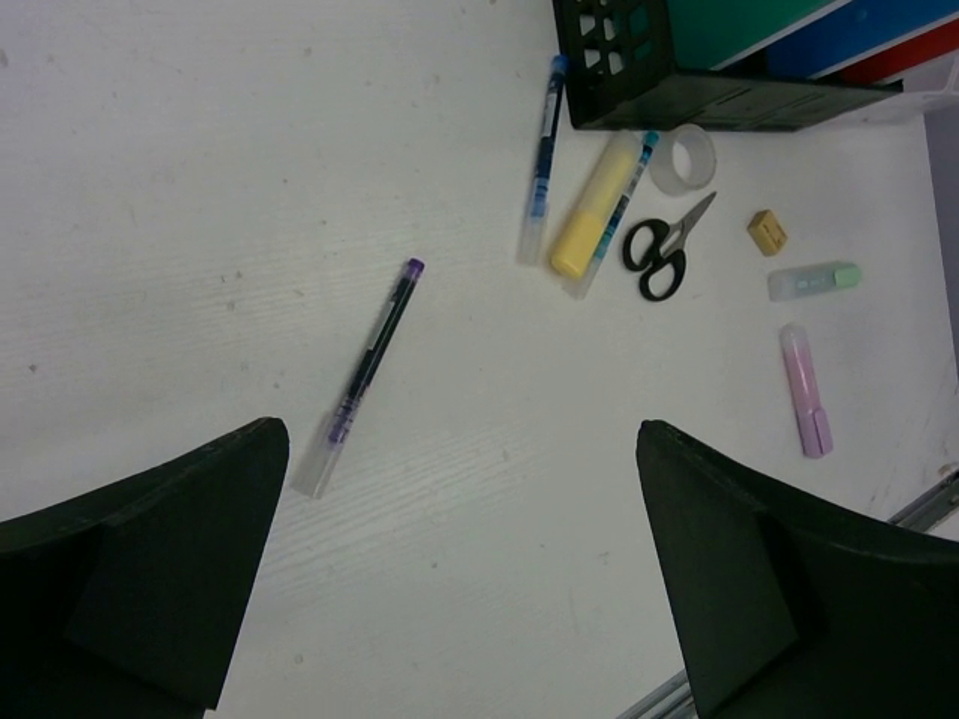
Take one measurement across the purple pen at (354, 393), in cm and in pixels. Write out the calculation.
Real size ≈ 14.0 cm
Edges: (307, 495), (416, 260)
Size in the image = √((416 − 307)² + (495 − 260)²) = 259 px
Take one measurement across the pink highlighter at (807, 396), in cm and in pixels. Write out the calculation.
Real size ≈ 11.8 cm
Edges: (791, 323), (820, 455)
Size in the image = √((820 − 791)² + (455 − 323)²) = 135 px
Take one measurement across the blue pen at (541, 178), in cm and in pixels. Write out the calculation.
Real size ≈ 13.9 cm
Edges: (527, 264), (563, 56)
Size in the image = √((563 − 527)² + (264 − 56)²) = 211 px
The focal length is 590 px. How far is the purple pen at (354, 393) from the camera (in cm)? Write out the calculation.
Distance = focal length × real size / size in the image = 590 × 14.0 / 259 = 31.9 cm
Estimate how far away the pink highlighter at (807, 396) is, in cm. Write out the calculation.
Distance = focal length × real size / size in the image = 590 × 11.8 / 135 = 51.6 cm
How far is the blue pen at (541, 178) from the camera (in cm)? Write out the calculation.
Distance = focal length × real size / size in the image = 590 × 13.9 / 211 = 38.9 cm
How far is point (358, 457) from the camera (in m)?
0.319
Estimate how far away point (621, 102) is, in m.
0.351
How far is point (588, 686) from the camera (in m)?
0.395
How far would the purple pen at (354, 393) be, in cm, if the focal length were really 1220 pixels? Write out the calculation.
Distance = focal length × real size / size in the image = 1220 × 14.0 / 259 = 65.9 cm
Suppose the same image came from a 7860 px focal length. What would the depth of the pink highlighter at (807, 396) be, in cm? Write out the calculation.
Distance = focal length × real size / size in the image = 7860 × 11.8 / 135 = 687.0 cm
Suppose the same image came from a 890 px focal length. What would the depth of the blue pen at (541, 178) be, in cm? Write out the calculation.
Distance = focal length × real size / size in the image = 890 × 13.9 / 211 = 58.6 cm
